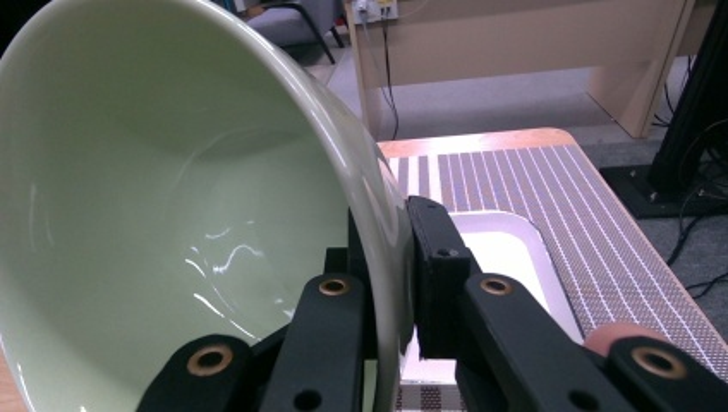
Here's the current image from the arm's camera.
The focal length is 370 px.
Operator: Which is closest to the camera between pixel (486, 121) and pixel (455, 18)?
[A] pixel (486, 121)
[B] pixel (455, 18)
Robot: [B] pixel (455, 18)
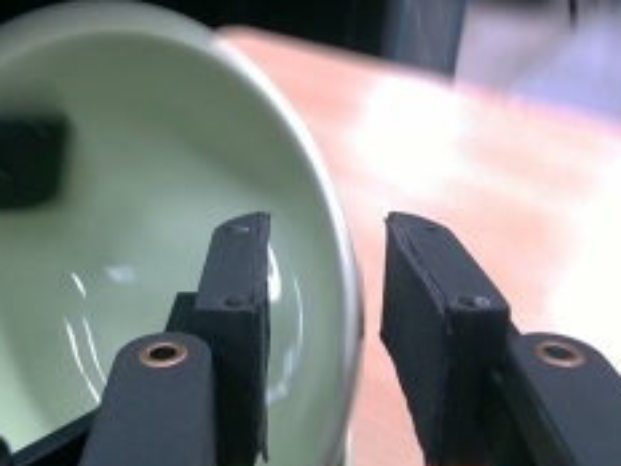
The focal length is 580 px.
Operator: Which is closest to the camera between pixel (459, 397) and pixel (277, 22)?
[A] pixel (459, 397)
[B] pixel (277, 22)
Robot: [A] pixel (459, 397)
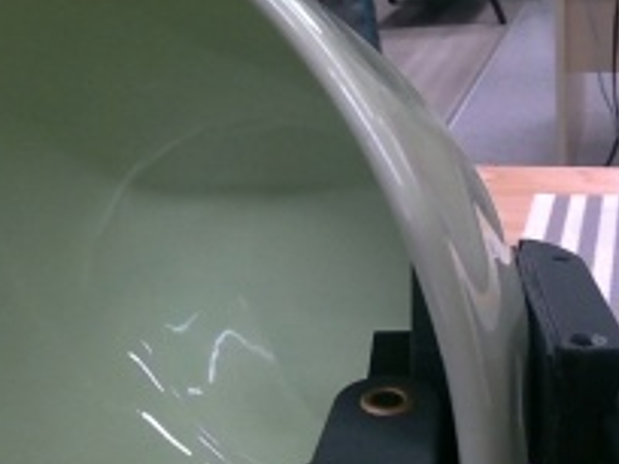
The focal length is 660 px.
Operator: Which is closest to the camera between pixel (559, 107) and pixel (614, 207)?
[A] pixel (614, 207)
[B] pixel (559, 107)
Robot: [A] pixel (614, 207)
